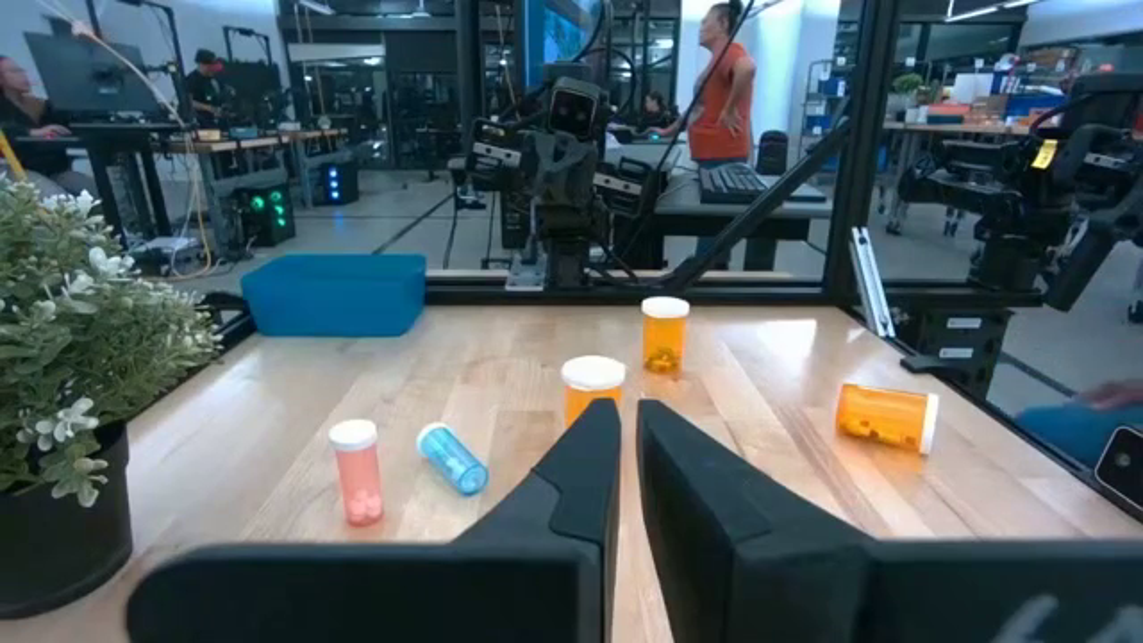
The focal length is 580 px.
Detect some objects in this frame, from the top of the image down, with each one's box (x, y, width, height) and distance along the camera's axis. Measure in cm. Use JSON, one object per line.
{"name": "computer monitor", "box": [25, 32, 136, 86], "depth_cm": 341.5}
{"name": "computer monitor", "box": [220, 61, 66, 68], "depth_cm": 402.2}
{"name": "blue plastic bin", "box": [1005, 95, 61, 21], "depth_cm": 378.1}
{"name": "black computer tower", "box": [316, 161, 43, 44], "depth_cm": 433.2}
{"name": "black keyboard", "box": [698, 164, 68, 40], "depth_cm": 120.5}
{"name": "potted plant", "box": [0, 179, 218, 439], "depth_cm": 25.3}
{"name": "black computer tower", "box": [232, 184, 64, 62], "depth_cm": 409.3}
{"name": "blue plastic bin", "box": [241, 255, 186, 83], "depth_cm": 62.5}
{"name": "pink pill bottle", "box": [329, 420, 53, 107], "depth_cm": 33.3}
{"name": "blue pill bottle", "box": [416, 423, 73, 74], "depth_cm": 40.7}

